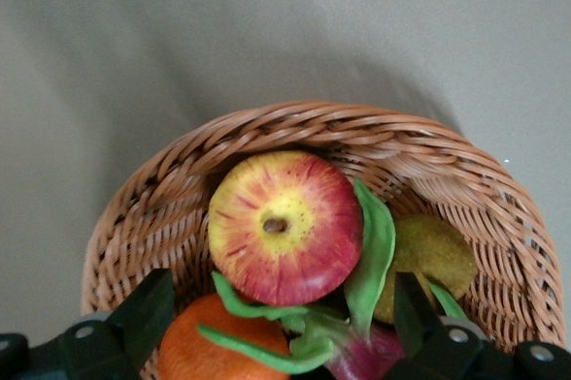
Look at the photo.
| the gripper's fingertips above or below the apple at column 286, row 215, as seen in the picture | below |
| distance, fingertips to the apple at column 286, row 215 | 36 millimeters |
